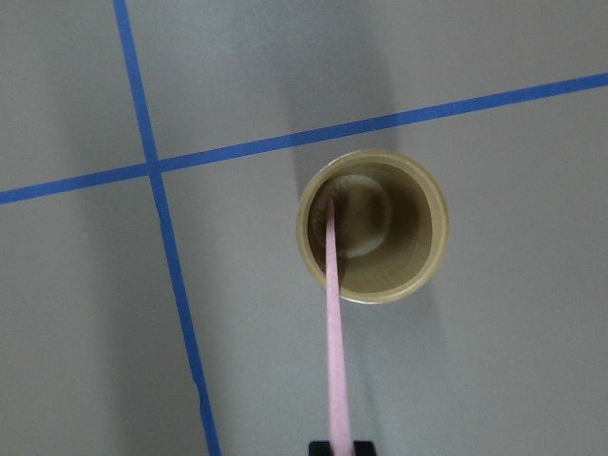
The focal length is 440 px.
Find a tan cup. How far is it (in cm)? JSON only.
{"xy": [391, 209], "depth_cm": 34.4}
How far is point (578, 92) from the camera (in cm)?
34.4
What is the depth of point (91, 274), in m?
0.364
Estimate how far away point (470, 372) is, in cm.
36.4
